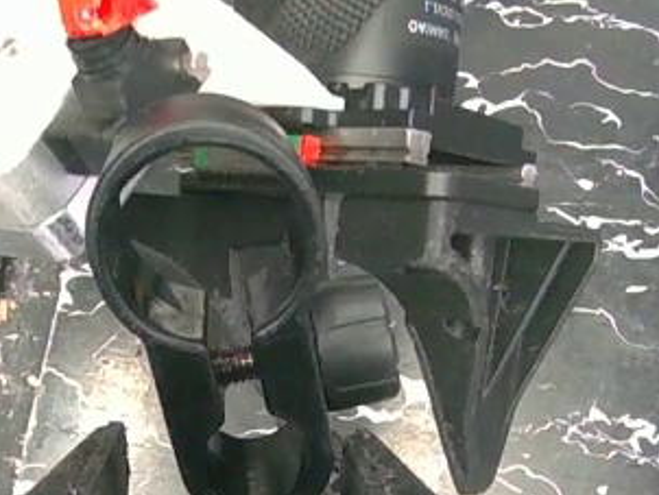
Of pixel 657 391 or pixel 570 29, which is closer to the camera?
pixel 657 391

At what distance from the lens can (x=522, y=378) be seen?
0.245 metres

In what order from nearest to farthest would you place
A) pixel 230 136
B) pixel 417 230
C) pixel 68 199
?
pixel 230 136
pixel 68 199
pixel 417 230

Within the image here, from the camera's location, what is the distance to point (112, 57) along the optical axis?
0.127 metres

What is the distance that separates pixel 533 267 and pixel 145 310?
13.6 cm

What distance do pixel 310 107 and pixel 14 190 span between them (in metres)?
0.061

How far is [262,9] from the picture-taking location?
20.2 cm

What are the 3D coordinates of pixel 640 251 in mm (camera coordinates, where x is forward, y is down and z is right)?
(455, 3, 157)

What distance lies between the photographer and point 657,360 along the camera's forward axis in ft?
1.449

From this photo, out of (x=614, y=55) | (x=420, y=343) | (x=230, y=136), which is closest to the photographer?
(x=230, y=136)

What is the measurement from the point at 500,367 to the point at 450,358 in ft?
0.101

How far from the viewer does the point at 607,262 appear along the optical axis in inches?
17.85

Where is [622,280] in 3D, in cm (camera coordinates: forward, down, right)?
(45.1, 1.8, 14.8)

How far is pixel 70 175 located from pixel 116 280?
0.036 metres

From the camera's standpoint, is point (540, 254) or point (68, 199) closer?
point (68, 199)

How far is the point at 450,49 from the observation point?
20.7 cm

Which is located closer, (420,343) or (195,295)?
(195,295)

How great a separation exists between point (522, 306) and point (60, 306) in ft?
0.940

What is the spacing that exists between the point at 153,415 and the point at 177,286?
0.327 m

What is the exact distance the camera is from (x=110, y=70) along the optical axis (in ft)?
0.417

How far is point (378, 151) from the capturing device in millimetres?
168

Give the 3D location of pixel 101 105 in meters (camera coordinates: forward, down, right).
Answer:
(0.129, -0.021, -0.035)

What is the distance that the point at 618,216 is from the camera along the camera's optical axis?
1.505 feet
